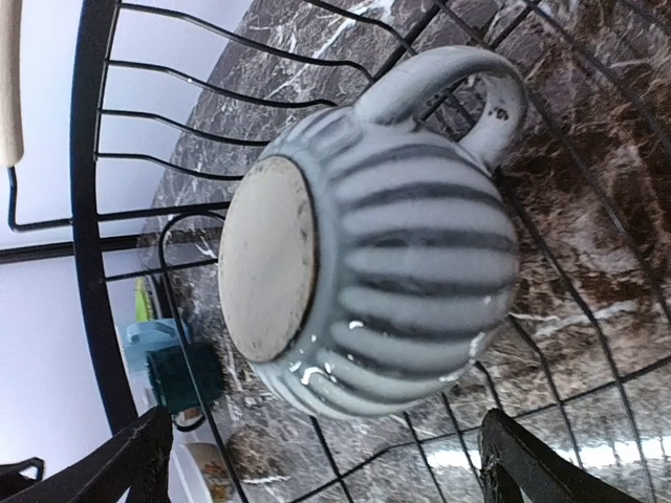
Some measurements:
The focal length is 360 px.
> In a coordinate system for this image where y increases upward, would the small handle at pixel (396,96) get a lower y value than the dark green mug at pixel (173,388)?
no
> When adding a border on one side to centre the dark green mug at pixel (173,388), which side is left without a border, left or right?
right
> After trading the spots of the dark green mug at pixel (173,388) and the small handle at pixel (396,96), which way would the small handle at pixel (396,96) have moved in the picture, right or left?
left
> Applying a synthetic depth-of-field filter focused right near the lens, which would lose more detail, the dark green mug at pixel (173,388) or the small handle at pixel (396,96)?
the dark green mug
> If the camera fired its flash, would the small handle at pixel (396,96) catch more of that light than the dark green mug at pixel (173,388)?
yes
